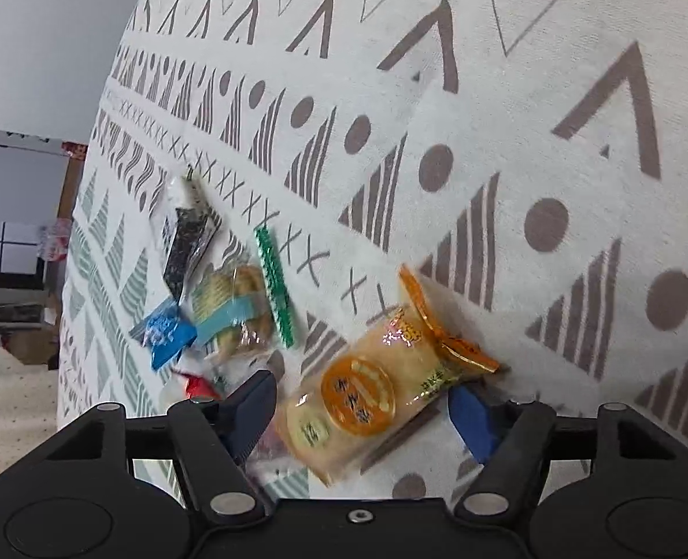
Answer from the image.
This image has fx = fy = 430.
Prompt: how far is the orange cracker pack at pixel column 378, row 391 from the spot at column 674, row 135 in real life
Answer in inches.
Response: 5.0 in

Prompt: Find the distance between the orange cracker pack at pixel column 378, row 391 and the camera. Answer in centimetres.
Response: 14.4 cm

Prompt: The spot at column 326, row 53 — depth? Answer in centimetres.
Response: 19.6 cm

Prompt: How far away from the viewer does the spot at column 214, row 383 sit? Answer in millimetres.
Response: 249 mm

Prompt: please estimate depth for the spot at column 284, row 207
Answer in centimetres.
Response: 21.3 cm

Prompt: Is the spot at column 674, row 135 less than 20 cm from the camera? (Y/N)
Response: Y

